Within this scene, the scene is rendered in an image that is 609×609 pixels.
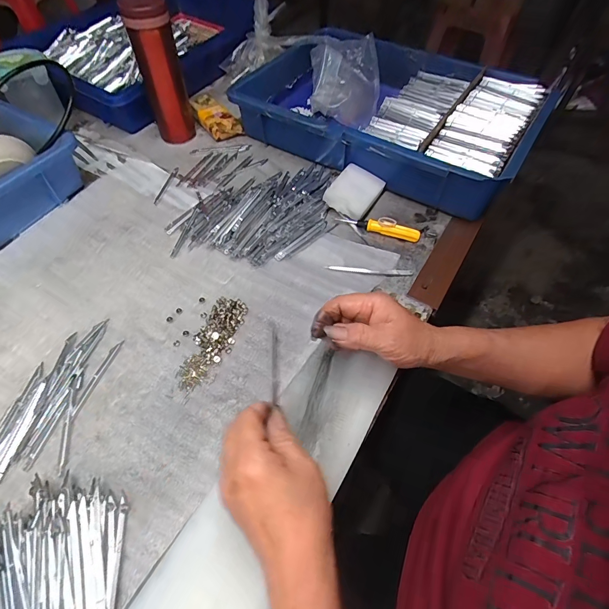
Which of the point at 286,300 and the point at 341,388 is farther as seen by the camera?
the point at 286,300

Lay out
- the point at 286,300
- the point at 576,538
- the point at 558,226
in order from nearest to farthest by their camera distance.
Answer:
the point at 576,538 < the point at 286,300 < the point at 558,226

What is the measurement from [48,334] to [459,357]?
1.408 feet

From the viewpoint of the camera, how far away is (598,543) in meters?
0.21

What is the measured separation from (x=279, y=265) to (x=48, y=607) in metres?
0.36

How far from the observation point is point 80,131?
60.0 cm

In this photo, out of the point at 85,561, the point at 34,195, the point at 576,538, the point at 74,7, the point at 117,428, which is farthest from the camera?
the point at 74,7

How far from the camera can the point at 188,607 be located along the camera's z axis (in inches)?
10.62

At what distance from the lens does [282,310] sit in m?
0.41

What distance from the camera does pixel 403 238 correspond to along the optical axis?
47.4 cm

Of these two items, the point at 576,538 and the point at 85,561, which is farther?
the point at 85,561

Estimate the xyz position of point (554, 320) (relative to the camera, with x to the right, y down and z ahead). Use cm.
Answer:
(72.4, 4.5, 105.2)

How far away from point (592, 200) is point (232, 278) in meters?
1.30

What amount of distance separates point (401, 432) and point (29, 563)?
0.54 meters

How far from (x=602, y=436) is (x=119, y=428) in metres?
0.39

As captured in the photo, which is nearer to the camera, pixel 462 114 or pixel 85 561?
pixel 85 561

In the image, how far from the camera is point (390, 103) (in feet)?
1.74

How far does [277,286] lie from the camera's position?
43.0 cm

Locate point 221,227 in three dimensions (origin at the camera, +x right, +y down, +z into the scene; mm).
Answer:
(-107, -99, 467)

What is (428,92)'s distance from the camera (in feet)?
1.83

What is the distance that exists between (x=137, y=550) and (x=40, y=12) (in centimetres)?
197.3

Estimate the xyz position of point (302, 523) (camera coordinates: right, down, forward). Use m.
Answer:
(-0.001, 0.130, 0.217)

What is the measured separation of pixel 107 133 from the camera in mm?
598
